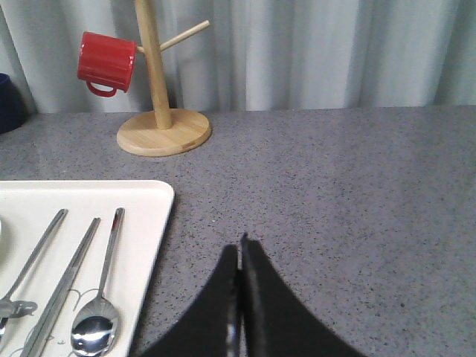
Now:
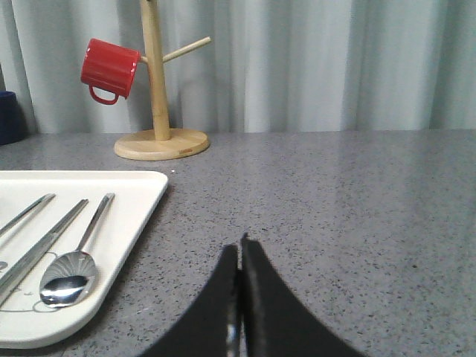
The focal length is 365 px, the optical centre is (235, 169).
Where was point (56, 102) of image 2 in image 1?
[52, 81]
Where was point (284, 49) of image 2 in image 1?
[287, 23]
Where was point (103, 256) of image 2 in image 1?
[122, 295]
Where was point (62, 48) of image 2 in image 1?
[50, 25]
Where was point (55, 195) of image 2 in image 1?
[68, 211]
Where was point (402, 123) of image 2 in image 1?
[407, 97]
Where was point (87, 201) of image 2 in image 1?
[99, 219]
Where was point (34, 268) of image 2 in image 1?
[62, 310]
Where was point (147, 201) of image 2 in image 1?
[156, 219]
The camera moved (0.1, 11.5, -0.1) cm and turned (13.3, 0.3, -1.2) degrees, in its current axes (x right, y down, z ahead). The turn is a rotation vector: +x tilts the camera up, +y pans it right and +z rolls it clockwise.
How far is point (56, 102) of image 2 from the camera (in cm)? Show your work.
In image 1: (52, 81)
Lens distortion: small
Without the rotation = (52, 81) rotated by (-13.3, -0.3, 1.2) degrees = (56, 164)
Disparity in y = 164 − 102 = 62 px
Pixels from centre = 164 − 169 = -5 px
Depth = (focal length × move down − pixels from centre × move ahead) / disparity = (365 × 11.5 − (-5) × (-0.1)) / 62 = (4197.5 − 0.5) / 62 = 4197 / 62 = 67.7 cm
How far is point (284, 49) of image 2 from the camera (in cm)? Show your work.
In image 1: (287, 23)
Lens distortion: small
Without the rotation = (287, 23) rotated by (-13.3, -0.3, 1.2) degrees = (284, 116)
Disparity in y = 116 − 49 = 67 px
Pixels from centre = 116 − 169 = -53 px
Depth = (focal length × move down − pixels from centre × move ahead) / disparity = (365 × 11.5 − (-53) × (-0.1)) / 67 = (4197.5 − 5.3) / 67 = 4192.2 / 67 = 62.6 cm
